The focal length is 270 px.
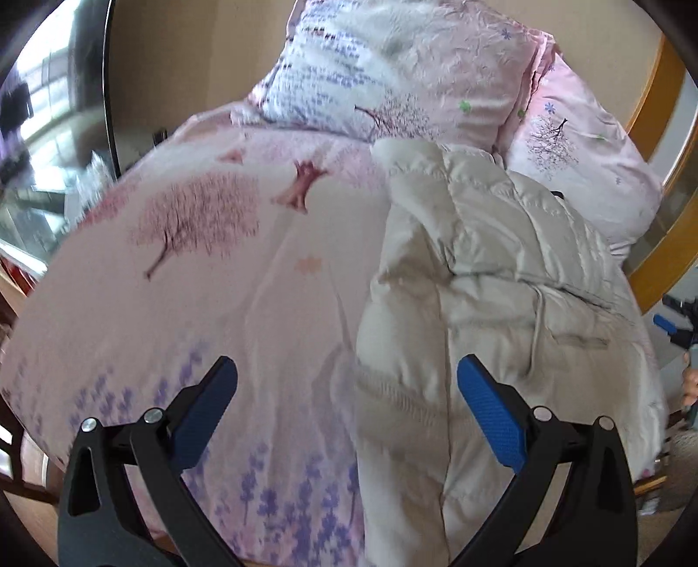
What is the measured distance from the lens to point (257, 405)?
5.18 inches

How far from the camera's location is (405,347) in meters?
0.134

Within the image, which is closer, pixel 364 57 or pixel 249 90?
pixel 364 57

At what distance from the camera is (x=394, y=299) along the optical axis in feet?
0.501

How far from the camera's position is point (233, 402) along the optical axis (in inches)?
5.05

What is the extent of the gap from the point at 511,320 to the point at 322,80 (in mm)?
392

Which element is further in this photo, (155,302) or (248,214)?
(248,214)

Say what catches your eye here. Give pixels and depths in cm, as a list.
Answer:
- cream puffer jacket (488, 279): 18.8 cm

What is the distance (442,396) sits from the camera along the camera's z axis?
0.124 meters

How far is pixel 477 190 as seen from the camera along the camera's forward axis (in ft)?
0.764

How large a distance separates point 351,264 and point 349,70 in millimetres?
315

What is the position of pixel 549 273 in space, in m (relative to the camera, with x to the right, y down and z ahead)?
(0.182, -0.012, 0.194)

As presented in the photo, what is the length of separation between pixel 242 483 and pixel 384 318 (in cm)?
11.8

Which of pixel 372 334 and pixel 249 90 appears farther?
pixel 249 90

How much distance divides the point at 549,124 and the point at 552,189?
13.6 cm

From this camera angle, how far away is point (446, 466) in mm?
102

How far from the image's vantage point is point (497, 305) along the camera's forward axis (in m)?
0.167

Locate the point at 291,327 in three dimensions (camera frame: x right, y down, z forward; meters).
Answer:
(-0.036, 0.026, 0.167)
